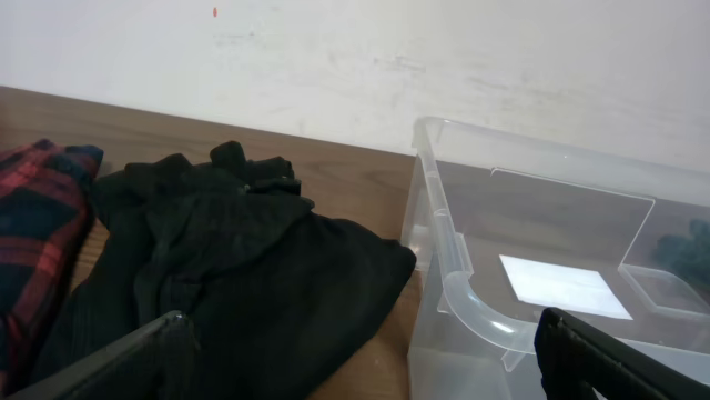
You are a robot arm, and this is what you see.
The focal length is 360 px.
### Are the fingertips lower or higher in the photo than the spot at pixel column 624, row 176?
In the photo, the fingertips appear lower than the spot at pixel column 624, row 176.

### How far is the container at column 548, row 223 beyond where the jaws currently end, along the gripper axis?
Approx. 300 mm.

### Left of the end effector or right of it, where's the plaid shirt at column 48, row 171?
Left, that's it.

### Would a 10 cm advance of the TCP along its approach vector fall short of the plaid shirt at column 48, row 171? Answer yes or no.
Yes.

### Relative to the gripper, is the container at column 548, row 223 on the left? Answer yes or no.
No.

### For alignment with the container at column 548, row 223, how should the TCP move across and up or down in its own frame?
Move the gripper 227 mm right and 139 mm down.

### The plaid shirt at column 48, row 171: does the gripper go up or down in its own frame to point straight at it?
Shift down.

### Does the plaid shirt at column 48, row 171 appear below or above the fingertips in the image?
The plaid shirt at column 48, row 171 appears above the fingertips in the image.

